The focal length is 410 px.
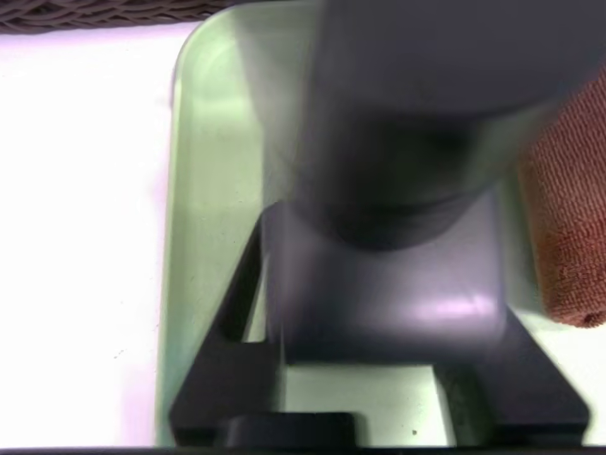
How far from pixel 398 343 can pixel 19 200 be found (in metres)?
0.179

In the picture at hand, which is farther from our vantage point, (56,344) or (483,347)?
(56,344)

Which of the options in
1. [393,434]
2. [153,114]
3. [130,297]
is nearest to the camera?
[393,434]

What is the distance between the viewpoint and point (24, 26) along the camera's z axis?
7.93 inches

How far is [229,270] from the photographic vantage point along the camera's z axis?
0.163 meters

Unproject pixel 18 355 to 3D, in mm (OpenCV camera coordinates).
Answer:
(-110, 50, 159)

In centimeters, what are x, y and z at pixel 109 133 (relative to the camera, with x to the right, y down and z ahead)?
(-8.7, -4.3, 18.6)

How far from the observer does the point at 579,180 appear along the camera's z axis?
12.1 cm

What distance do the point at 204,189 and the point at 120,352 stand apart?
0.235 ft

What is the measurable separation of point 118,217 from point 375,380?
12.3cm

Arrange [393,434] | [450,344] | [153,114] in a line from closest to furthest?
1. [450,344]
2. [393,434]
3. [153,114]

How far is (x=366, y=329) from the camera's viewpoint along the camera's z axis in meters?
0.071

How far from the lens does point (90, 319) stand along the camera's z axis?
0.162m

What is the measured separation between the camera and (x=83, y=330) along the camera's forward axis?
160mm

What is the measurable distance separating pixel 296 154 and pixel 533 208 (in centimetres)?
9.4

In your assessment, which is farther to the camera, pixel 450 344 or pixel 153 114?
pixel 153 114

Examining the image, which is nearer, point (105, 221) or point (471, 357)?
point (471, 357)

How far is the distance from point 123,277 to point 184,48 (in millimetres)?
104

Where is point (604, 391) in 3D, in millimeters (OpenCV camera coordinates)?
(109, 59, 142)

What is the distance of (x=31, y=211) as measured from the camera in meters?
0.177

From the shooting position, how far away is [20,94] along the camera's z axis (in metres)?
0.195

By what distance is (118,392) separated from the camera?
0.153 m

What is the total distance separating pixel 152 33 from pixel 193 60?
0.034 meters
